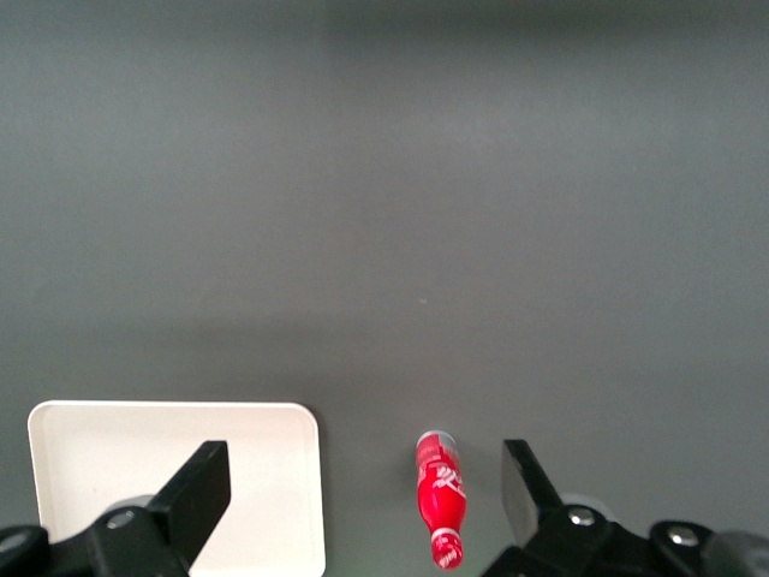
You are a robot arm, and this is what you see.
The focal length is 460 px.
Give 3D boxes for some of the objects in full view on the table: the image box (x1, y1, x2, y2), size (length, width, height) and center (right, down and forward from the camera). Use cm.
- red bottle: [416, 430, 466, 570]; [4.7, 4.3, 18.4]; [5.9, 21.5, 50.5] cm

